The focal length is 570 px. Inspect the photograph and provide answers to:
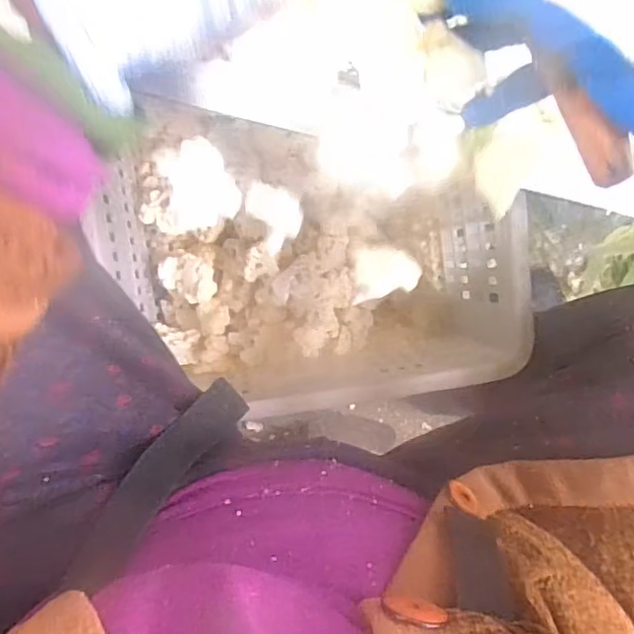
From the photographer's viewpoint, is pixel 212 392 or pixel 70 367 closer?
pixel 70 367

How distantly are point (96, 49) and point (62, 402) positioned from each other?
0.200m

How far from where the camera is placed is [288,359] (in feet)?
1.938

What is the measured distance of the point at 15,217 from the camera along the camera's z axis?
0.206 meters

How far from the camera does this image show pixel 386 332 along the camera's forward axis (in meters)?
0.621

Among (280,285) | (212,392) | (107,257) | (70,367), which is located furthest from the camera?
(280,285)

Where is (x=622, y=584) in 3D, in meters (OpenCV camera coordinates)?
(0.184, 0.161, 0.342)

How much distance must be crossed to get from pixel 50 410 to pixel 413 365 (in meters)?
0.308

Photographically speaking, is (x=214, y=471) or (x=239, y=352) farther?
(x=239, y=352)

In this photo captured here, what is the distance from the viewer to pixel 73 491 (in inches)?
12.50

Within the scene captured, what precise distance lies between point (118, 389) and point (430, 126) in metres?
0.234

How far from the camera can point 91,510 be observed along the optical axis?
310 mm

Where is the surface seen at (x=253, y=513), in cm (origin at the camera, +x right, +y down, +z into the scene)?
(-3.3, 10.3, 29.8)

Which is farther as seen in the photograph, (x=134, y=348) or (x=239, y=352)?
(x=239, y=352)

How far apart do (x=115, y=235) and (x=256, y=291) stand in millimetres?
152

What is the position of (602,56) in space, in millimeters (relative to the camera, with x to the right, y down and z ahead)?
(108, -98, 215)

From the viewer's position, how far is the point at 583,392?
0.383 meters

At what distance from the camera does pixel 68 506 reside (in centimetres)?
31.2

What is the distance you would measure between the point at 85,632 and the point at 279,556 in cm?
11.5

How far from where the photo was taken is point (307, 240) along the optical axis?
588mm

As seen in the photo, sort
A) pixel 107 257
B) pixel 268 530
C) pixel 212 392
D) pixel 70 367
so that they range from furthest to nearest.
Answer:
1. pixel 107 257
2. pixel 212 392
3. pixel 70 367
4. pixel 268 530

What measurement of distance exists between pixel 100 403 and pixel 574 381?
0.311 meters

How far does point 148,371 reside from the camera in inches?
14.09
